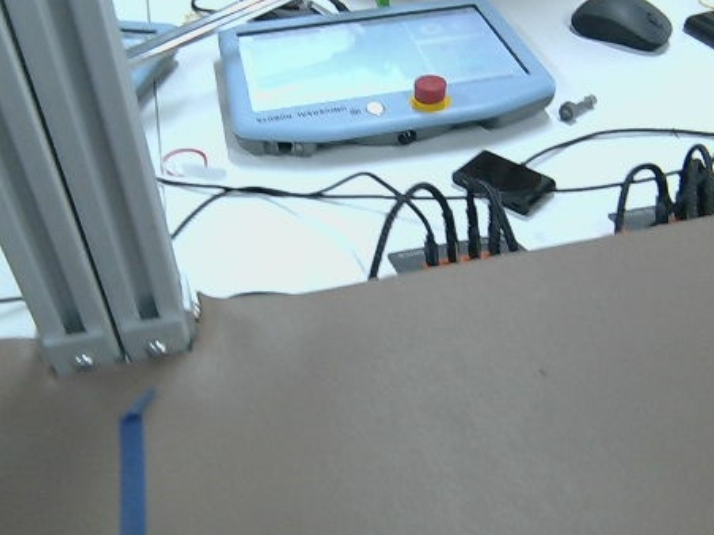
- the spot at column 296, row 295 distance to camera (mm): 373
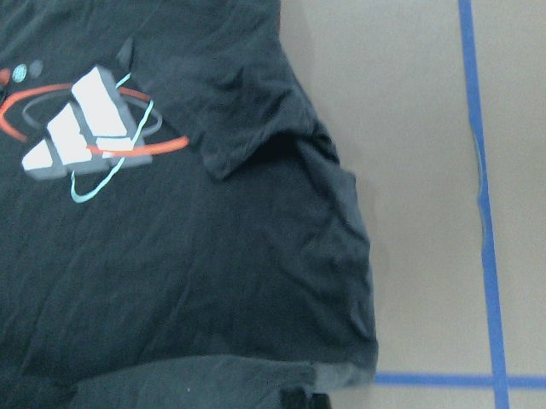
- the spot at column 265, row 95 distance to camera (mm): 372
